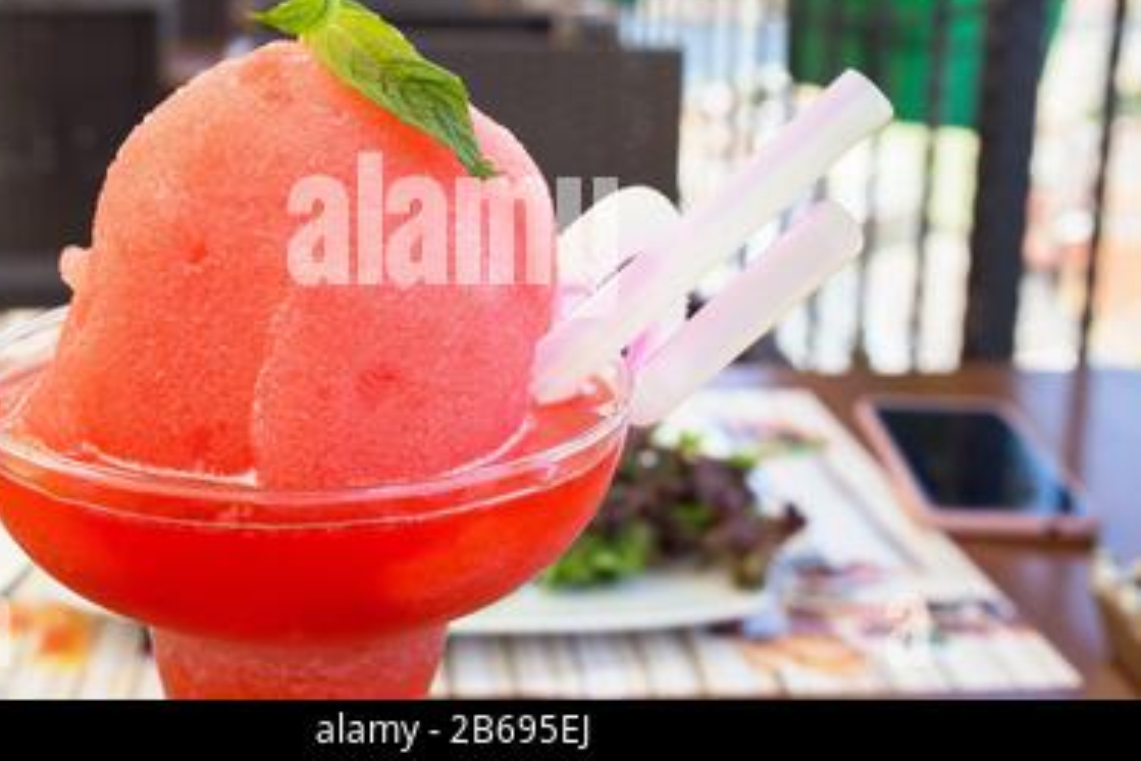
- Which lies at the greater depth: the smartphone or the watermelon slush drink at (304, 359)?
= smartphone
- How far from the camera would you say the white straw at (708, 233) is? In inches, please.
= 17.1
